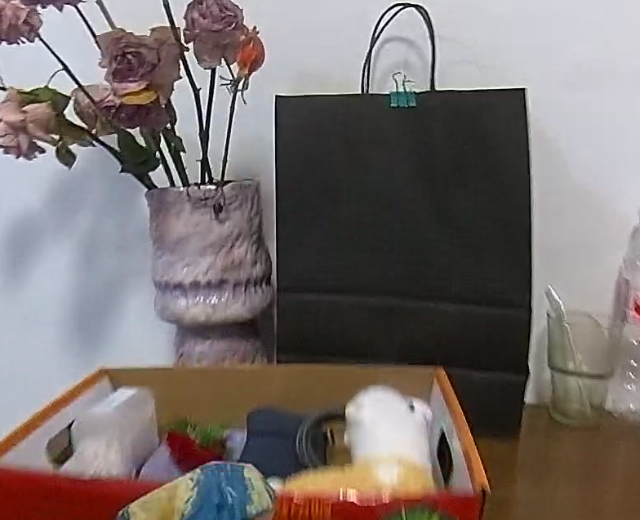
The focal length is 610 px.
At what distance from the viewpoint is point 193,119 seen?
24.17 inches

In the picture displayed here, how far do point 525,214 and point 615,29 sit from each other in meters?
0.264

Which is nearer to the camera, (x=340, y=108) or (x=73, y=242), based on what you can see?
(x=340, y=108)

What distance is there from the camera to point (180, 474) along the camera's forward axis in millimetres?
455

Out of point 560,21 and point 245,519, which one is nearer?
point 245,519

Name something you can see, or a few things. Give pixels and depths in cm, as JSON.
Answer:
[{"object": "white plush toy", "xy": [388, 428], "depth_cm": 38.2}, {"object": "black paper bag", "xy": [400, 220], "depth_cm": 56.8}, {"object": "red cardboard box", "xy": [69, 505], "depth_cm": 32.7}]

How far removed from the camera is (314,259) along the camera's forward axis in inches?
23.27

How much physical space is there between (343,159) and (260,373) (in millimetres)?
217

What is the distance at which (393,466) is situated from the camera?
0.355 meters

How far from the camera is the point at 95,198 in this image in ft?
2.545

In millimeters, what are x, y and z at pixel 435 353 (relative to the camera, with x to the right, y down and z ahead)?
(110, 85, 565)

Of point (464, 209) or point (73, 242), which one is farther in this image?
point (73, 242)

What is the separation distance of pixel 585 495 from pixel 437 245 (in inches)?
10.01

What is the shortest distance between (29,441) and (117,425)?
73 millimetres

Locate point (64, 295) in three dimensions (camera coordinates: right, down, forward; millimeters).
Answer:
(-361, 43, 811)

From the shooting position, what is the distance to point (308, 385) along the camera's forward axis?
21.17 inches

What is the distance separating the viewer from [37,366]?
0.842 metres

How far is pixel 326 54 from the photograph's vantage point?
2.170 feet
